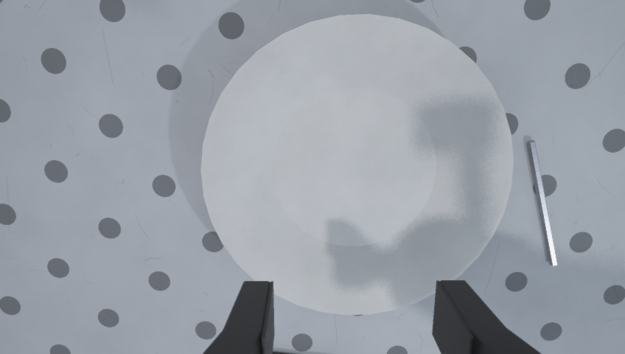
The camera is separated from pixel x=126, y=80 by 9.7 in.
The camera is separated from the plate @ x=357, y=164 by 10.0 in.
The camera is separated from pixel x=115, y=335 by 11.5 in.
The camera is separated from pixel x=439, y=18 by 9.3 in.
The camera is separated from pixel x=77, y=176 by 10.3 in.
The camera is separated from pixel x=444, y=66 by 8.9 in.
